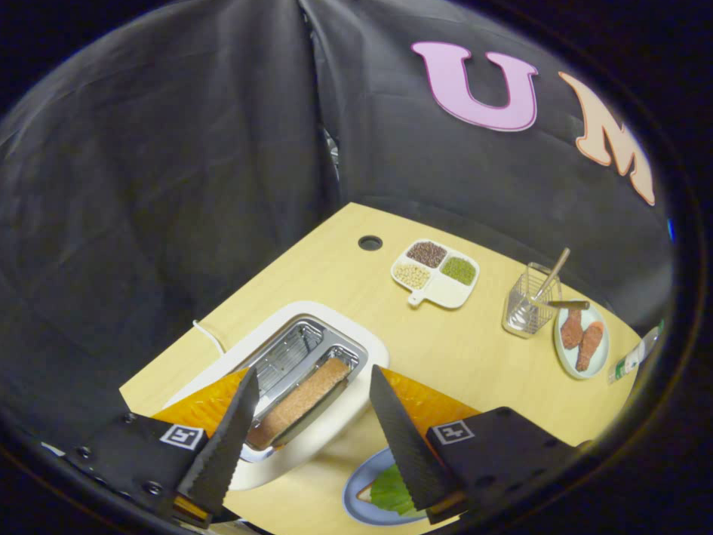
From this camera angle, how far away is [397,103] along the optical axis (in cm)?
51.3

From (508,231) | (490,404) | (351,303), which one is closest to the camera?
(490,404)

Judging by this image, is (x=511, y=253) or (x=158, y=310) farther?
(x=511, y=253)

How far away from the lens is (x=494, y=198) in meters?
0.56

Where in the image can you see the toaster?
(288, 389)

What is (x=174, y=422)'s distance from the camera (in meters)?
0.06

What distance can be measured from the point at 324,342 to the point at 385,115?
2.181ft

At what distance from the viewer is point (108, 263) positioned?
323 mm

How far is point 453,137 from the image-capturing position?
0.51 meters

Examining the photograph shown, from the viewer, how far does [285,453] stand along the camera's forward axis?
0.12m

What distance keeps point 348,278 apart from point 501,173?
1.611 ft

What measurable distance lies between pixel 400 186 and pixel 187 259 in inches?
24.90

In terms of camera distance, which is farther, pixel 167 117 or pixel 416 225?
pixel 416 225

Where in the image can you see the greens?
(388, 491)

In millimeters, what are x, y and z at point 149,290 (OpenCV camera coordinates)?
(-491, 58, 439)

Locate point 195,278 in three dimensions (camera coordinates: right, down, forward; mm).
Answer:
(-420, 28, 549)

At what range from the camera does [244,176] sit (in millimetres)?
544

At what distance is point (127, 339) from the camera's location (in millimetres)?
400

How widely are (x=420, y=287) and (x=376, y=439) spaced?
301mm
